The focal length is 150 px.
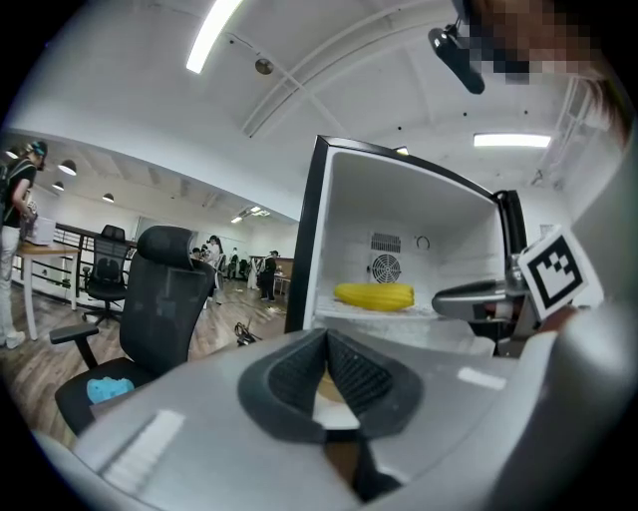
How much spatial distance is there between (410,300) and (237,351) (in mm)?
256

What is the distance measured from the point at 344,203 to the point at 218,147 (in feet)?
9.823

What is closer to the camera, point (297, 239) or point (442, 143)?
point (297, 239)

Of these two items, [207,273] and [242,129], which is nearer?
[207,273]

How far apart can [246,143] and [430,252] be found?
3357 mm

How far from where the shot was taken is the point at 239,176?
7.707 ft

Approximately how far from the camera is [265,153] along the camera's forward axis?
2.657m

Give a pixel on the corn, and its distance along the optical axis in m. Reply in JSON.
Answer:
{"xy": [375, 294], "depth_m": 0.253}

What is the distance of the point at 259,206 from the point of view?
279.6 cm

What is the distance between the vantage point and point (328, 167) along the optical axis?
19.5 cm

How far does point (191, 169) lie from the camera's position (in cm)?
172.3

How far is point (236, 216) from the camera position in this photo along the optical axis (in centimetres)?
428.4

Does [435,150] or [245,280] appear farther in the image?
[245,280]

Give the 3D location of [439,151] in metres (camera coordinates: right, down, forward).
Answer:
(1.977, -1.725, 1.844)

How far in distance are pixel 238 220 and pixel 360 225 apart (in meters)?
4.861

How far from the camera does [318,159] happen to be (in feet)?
0.642

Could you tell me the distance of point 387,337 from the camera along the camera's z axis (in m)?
0.362

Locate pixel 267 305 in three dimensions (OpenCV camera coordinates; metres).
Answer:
(-1.250, 1.218, 3.293)
